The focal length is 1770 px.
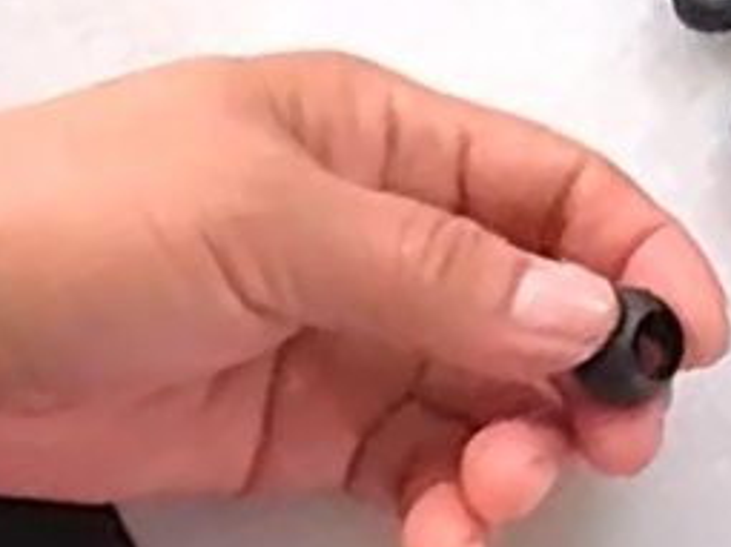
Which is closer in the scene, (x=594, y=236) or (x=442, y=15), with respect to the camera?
(x=594, y=236)

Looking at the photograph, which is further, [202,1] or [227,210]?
[202,1]

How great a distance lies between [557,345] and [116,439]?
7.5 cm

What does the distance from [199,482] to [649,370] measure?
0.079 m

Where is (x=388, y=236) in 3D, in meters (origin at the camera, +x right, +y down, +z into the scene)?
(0.003, -0.006, 0.263)

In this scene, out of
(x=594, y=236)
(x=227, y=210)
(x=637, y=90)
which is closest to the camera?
(x=227, y=210)

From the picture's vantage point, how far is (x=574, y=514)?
311 millimetres

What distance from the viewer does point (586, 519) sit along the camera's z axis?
0.311 m

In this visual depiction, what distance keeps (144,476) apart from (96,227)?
55 mm

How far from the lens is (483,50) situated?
32.4 cm

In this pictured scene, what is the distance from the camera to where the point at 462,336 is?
0.865 feet

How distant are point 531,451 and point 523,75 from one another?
8.4 cm

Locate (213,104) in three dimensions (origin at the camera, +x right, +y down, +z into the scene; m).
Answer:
(-0.023, -0.026, 0.271)

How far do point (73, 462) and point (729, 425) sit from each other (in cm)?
11.3

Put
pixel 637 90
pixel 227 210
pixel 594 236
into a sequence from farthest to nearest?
pixel 637 90, pixel 594 236, pixel 227 210

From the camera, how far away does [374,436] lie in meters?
0.302

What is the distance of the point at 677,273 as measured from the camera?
279 mm

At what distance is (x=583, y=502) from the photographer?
311 mm

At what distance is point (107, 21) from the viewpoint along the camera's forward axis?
325mm

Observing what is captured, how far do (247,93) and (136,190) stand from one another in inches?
1.10

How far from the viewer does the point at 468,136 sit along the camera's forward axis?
0.943 ft

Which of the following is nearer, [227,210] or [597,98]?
[227,210]

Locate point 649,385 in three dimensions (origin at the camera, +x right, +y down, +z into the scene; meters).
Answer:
(0.043, 0.017, 0.270)
